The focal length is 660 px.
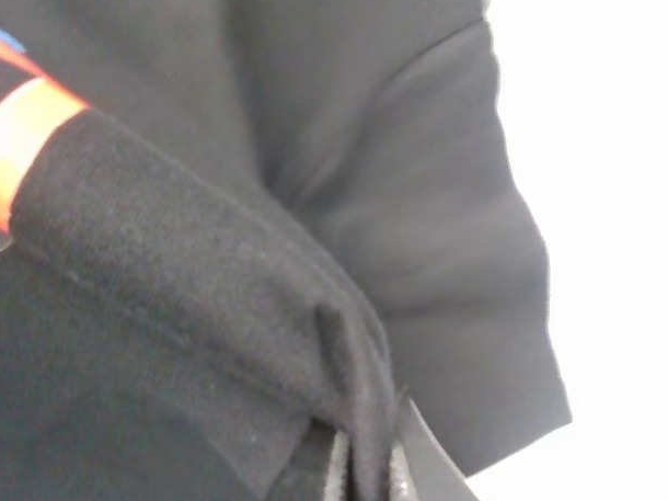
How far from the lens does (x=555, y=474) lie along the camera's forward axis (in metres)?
0.278

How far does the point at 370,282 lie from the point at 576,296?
104mm

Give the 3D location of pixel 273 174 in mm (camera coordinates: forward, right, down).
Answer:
(222, -20, -25)

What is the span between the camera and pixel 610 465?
0.294 m

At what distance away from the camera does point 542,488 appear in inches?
10.94

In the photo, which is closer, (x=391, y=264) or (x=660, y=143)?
(x=391, y=264)

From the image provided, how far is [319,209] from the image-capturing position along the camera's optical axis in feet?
0.743

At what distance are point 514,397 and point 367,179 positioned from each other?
9.8 cm

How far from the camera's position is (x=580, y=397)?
0.928 feet

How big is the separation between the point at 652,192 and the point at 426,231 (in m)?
0.131

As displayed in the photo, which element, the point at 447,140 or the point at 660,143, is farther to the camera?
the point at 660,143

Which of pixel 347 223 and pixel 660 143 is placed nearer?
pixel 347 223

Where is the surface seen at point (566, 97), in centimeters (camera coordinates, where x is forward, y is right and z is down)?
(27.6, 9.7, -6.4)

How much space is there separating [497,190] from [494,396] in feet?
0.248

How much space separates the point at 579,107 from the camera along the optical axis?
279mm

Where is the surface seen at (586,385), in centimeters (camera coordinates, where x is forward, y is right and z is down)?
(28.6, 10.9, 5.8)

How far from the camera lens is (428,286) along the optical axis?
0.759 ft

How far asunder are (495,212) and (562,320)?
0.071 meters

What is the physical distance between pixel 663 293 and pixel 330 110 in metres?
0.186

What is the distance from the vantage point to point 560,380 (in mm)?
251

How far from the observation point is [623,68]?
0.954ft
